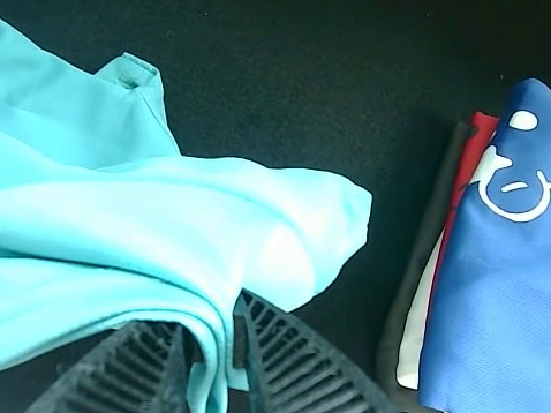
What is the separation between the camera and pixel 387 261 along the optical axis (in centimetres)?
29.5

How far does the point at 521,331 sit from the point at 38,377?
0.218 m

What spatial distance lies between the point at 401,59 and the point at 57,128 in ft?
0.625

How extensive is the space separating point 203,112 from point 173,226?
156mm

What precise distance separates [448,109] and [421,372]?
0.163m

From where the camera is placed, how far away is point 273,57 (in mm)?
289

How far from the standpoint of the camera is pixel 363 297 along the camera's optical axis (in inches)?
11.47

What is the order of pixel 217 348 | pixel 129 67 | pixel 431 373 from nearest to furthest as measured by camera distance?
pixel 217 348
pixel 431 373
pixel 129 67

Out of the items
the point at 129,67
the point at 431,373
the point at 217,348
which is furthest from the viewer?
the point at 129,67

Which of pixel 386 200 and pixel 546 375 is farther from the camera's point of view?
pixel 386 200

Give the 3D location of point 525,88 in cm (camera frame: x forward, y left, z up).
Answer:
(26.5, -12.0, 5.7)

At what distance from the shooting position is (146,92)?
0.826ft

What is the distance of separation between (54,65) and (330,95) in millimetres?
144

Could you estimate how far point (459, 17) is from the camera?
31.3 centimetres

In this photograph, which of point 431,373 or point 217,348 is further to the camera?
point 431,373

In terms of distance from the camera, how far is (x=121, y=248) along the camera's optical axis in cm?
12.4

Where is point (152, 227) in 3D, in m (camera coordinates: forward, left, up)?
(0.130, 0.031, -0.005)

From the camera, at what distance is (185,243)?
0.131 meters

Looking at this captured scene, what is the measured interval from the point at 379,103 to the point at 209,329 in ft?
0.696

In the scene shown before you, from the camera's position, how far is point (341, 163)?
0.293 metres

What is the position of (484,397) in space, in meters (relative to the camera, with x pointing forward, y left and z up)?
(0.203, -0.078, -0.072)

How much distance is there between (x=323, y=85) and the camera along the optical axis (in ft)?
0.963

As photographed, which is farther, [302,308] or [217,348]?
[302,308]
